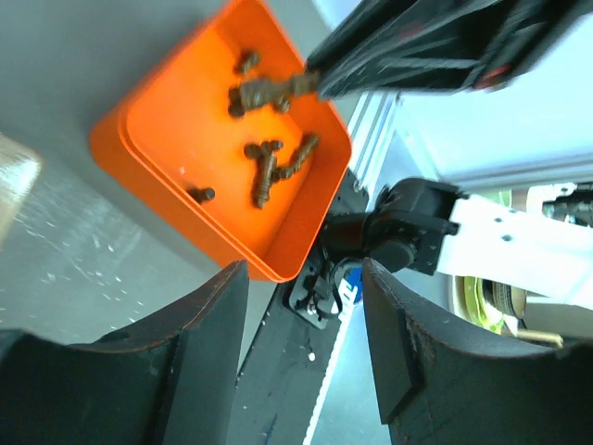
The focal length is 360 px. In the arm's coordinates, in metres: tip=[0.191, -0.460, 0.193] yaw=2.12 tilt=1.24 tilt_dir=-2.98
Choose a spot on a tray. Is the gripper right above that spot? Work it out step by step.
Tray: at (176, 130)
Where the gripper would land: (132, 280)
Offset right in the image ≈ 0.020 m
Offset up in the image ≈ 0.123 m
Image right, in the arm's axes = (cos(yaw), sin(yaw)) = (cos(2.12), sin(2.12)) = (-0.522, 0.853)
Image up, in the arm's axes = (-sin(yaw), cos(yaw)) = (-0.853, -0.522)
Move = offset right · image right + offset up · image up = 0.020 · (-0.522, 0.853) + 0.123 · (-0.853, -0.522) = (-0.115, -0.047) m
New position = tip + move = (0.191, -0.460) + (-0.115, -0.047) = (0.076, -0.507) m
Length of the move = √((-0.115)² + (-0.047)²) = 0.124 m
Lined up (within 0.02 m)? 0.124 ≥ 0.02, so no
